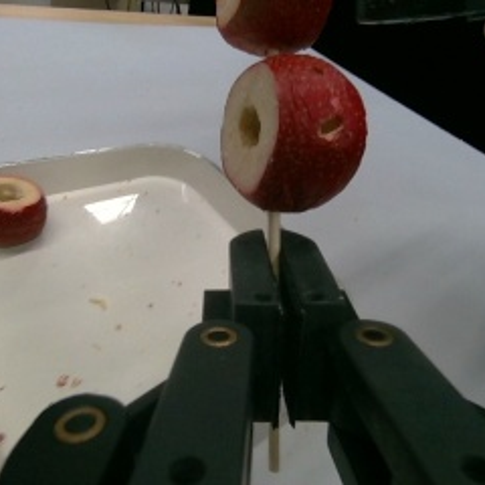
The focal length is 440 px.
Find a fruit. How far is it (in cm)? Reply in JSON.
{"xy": [296, 126], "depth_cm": 6.9}
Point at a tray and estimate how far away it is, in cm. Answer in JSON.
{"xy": [57, 316], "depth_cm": 16.4}
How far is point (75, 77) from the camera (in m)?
0.32
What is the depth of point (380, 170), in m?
0.34
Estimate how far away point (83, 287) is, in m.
0.18
